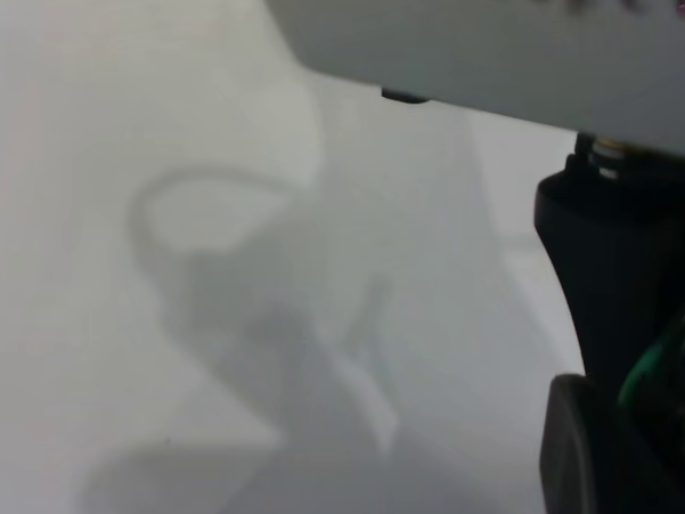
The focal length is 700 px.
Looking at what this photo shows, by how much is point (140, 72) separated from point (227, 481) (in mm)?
160

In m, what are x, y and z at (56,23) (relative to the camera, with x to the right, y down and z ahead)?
(-0.112, -0.092, 0.279)

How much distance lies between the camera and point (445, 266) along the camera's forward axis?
0.877ft

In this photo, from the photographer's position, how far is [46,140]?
0.857ft

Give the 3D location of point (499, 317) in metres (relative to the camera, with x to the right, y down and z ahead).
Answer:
(0.059, 0.023, 0.263)

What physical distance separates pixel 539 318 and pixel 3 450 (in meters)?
0.19

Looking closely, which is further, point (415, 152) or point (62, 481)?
point (415, 152)

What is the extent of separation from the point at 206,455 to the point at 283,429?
0.085ft

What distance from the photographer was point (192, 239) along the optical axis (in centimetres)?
25.6

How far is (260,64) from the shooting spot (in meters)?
0.29

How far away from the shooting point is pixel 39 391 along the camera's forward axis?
22.7 cm

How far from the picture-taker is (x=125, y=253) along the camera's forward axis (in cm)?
25.0

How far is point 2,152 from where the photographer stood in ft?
0.84

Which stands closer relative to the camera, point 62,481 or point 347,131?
point 62,481

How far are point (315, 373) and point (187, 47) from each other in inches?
5.60

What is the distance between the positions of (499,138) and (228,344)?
0.14 metres

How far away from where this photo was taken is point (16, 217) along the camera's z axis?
24.9cm

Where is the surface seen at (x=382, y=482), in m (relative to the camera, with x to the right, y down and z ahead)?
(0.013, 0.075, 0.231)

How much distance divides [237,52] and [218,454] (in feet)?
0.52

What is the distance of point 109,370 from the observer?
0.23 meters
